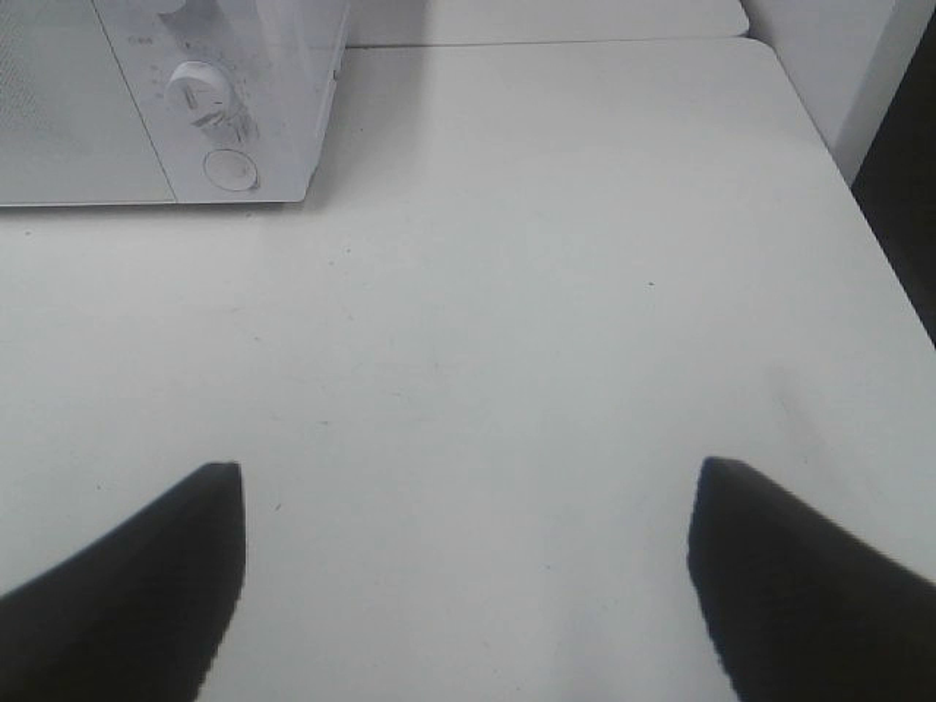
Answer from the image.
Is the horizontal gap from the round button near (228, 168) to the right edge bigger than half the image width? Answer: yes
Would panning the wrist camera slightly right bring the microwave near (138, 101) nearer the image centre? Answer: no
